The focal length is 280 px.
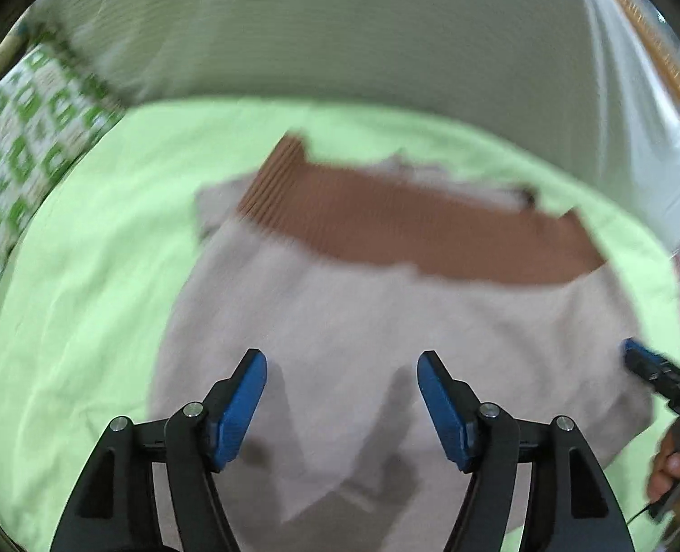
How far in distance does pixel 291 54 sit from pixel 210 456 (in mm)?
251

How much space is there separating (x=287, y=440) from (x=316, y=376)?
3.3 cm

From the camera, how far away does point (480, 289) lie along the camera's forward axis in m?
0.151

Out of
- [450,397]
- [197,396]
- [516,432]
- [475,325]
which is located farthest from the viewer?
[475,325]

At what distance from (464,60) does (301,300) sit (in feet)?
0.727

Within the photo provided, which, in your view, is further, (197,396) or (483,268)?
(483,268)

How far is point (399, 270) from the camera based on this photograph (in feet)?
0.486

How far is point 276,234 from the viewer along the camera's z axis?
14.6 centimetres

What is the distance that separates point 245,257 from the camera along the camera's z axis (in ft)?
0.451

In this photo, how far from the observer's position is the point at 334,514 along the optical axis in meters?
0.093

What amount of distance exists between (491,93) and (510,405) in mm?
242

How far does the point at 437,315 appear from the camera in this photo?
0.141 metres

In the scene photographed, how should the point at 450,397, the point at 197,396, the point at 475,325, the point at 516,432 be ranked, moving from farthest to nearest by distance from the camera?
the point at 475,325 > the point at 197,396 > the point at 450,397 > the point at 516,432

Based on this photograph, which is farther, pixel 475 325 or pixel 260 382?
pixel 475 325

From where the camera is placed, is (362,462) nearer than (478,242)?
Yes

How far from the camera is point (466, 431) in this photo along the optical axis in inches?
2.53

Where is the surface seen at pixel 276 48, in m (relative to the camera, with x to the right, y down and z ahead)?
(-0.051, -0.180, 0.164)

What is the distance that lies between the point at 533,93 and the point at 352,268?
235 millimetres

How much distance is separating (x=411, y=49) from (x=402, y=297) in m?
0.190

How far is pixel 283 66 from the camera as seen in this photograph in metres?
0.180

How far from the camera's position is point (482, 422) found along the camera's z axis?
65mm

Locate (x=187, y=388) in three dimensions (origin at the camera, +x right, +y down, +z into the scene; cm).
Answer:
(-6.9, 5.0, 10.6)

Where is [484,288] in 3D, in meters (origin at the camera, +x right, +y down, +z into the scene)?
(0.086, 0.007, 0.151)
